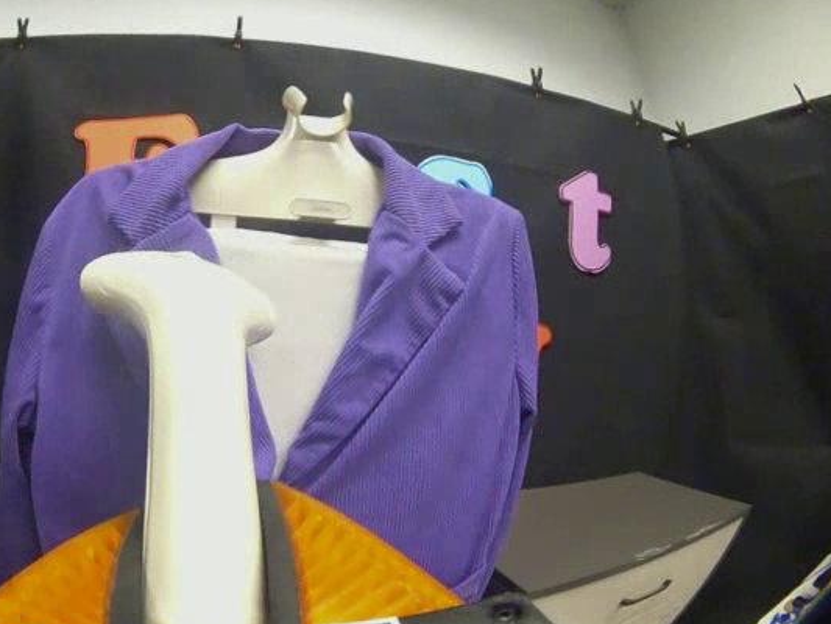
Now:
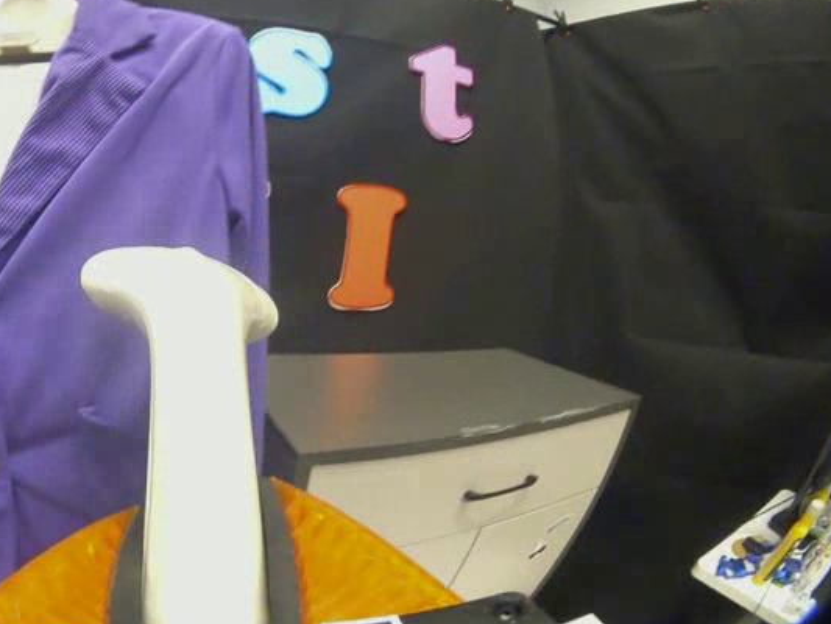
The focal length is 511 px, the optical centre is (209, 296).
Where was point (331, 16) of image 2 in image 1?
[488, 142]
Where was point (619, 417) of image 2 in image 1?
[735, 524]
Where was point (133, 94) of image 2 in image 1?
[452, 294]
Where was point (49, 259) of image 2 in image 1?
[373, 460]
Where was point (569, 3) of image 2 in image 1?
[685, 110]
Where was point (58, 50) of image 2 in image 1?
[374, 232]
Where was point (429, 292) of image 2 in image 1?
[570, 423]
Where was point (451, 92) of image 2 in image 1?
[594, 221]
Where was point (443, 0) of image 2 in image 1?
[584, 120]
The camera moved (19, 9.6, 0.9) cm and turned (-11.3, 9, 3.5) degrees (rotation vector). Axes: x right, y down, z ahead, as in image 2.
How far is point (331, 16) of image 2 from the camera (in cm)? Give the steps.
In image 1: (488, 142)
Lens distortion: too large to triangulate
Estimated depth ≈ 103.0 cm
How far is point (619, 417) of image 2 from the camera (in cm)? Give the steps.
In image 1: (735, 524)
Lens distortion: too large to triangulate
Estimated depth ≈ 54.0 cm
